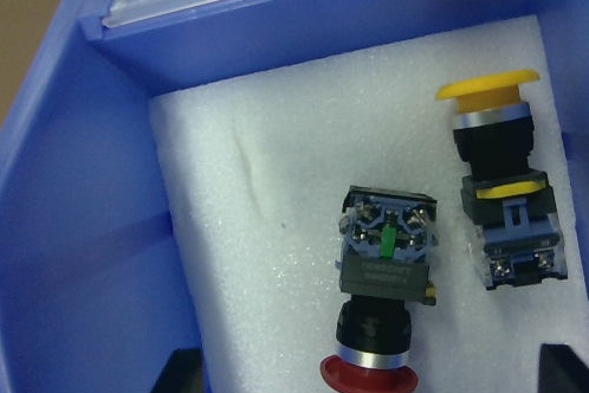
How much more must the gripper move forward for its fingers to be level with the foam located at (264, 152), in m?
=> 0.087m
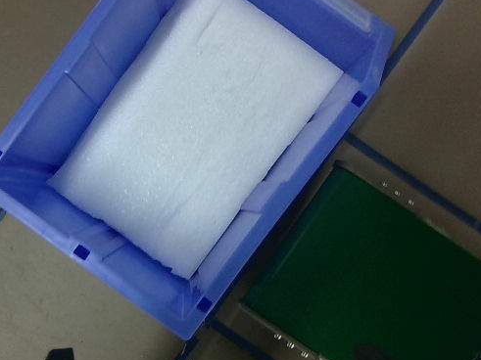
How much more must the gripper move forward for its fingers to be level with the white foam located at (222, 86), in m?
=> 0.293m
